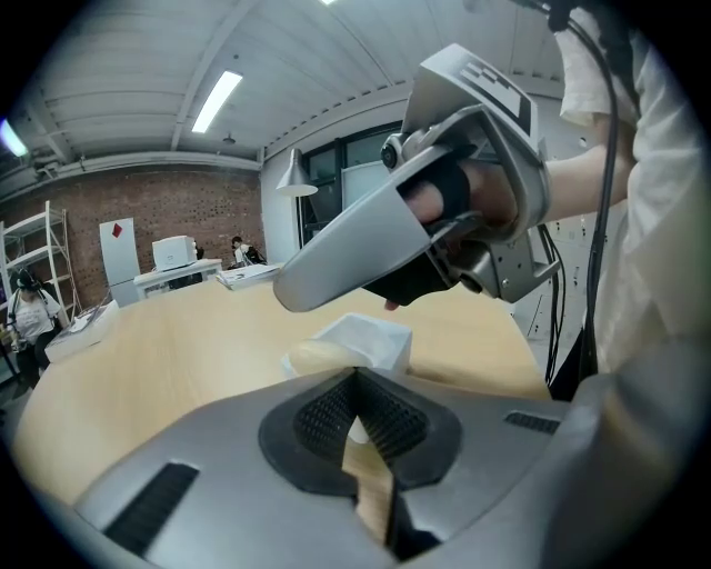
- depth at the spot at (243, 186): 2.99 meters
- the spot at (286, 157) or the spot at (384, 176) nearer camera: the spot at (384, 176)
- viewer distance to the spot at (301, 150): 2.68 meters
- depth at the spot at (298, 198): 3.06 meters
- farther of the spot at (254, 212) and the spot at (242, 282): the spot at (254, 212)
